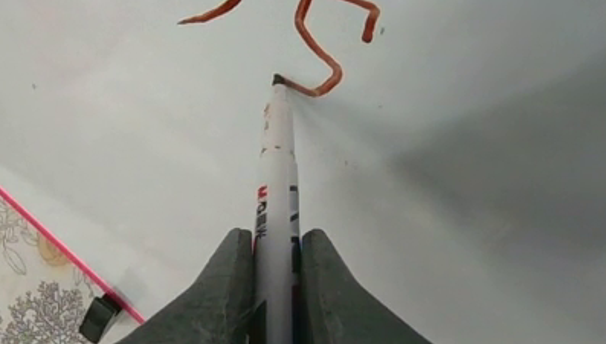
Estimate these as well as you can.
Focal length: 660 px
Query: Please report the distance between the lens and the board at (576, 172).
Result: Around 15.1 centimetres
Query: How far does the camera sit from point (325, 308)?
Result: Around 9.7 centimetres
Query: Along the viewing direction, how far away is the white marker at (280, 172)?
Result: Around 15.2 centimetres
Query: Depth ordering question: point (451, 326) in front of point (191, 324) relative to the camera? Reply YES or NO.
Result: NO
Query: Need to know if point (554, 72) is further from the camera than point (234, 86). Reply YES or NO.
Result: NO
